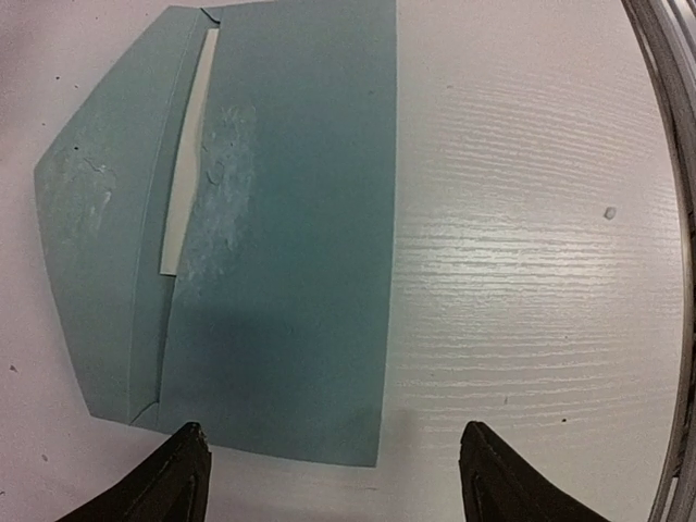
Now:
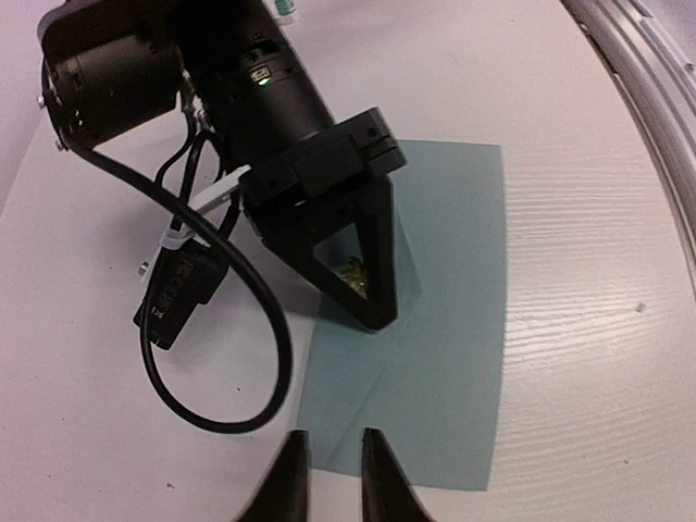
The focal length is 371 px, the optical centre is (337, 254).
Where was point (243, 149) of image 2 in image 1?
moved
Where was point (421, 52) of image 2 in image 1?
out of view
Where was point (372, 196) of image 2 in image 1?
moved
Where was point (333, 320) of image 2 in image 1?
moved
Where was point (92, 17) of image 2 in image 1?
moved
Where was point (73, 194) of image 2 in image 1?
out of view
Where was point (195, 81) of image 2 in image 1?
moved
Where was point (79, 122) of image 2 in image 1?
moved
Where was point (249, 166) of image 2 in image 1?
out of view
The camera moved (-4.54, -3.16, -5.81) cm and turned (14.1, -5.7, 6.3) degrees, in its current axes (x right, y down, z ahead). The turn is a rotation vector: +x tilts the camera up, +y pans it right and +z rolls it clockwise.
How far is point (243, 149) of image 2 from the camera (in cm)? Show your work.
In image 1: it moved, so can't triangulate
Estimated depth ~ 16.5 cm
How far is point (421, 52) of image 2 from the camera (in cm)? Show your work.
In image 1: out of view, so can't triangulate
Estimated depth ~ 29.3 cm
